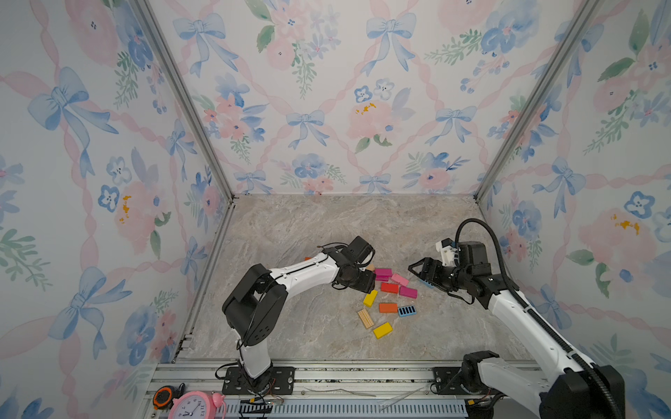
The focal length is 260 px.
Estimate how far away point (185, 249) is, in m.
0.923
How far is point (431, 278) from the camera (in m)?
0.719
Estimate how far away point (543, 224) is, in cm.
89.6
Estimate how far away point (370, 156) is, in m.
1.107
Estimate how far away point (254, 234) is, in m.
1.096
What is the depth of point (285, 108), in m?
0.950
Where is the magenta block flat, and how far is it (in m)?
(404, 291), 0.935 m
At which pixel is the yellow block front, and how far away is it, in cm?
(386, 328), 85.2 cm
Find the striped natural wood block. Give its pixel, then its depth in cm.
(366, 320), 86.1 cm
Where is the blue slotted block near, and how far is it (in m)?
(410, 310), 0.882 m
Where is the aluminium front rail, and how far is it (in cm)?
(404, 384), 76.8 cm
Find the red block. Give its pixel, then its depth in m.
(387, 287), 0.946 m
